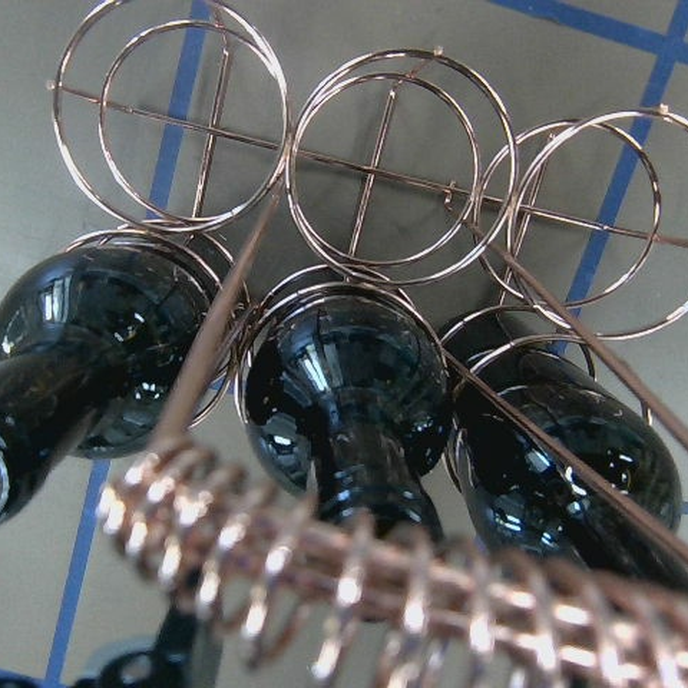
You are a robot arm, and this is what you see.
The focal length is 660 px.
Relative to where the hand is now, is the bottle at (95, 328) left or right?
left
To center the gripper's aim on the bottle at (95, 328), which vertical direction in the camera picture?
up
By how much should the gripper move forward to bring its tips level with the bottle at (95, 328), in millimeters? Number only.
36
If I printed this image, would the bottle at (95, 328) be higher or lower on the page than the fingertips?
higher
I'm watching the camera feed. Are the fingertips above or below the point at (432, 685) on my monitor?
above
